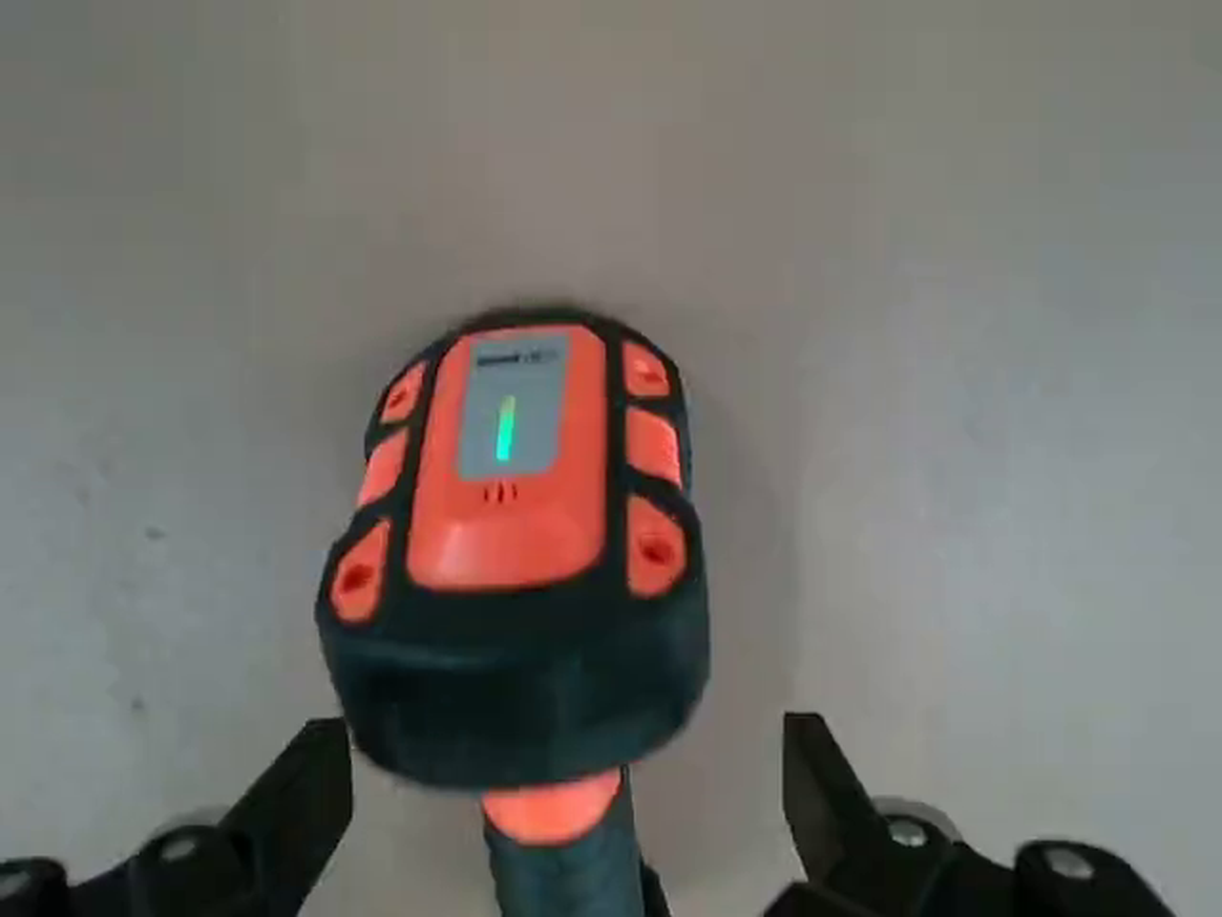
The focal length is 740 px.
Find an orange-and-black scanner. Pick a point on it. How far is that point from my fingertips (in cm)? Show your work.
Where the fingertips would meet: at (572, 720), depth ≈ 15.6 cm
Orange-and-black scanner: at (516, 602), depth ≈ 11.3 cm
Forward = object depth - fingertip depth = 11.3 - 15.6 = -4.3 cm
Right of the fingertips ≈ -0.6 cm
Down from the fingertips ≈ -3.3 cm
Total distance = √(forward² + right² + down²) = √((-4.3)² + (-0.6)² + (-3.3)²) = 5.5 cm
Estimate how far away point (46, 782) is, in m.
0.214
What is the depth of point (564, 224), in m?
0.173
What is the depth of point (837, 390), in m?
0.184
